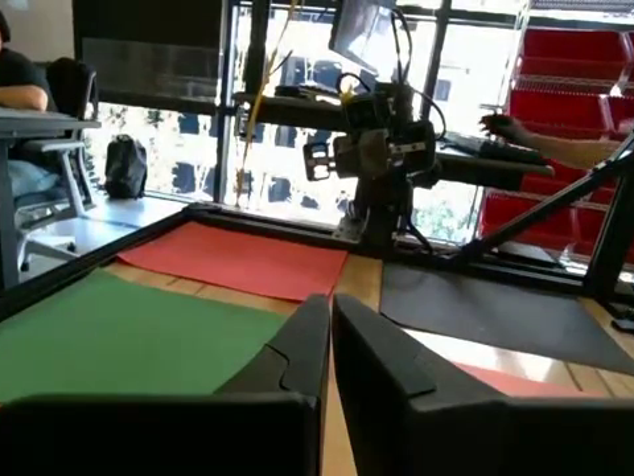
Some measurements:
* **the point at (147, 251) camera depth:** 0.637 m.
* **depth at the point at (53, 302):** 0.458 m.
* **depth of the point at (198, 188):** 3.128 m.
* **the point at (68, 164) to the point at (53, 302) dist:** 1.626 m.
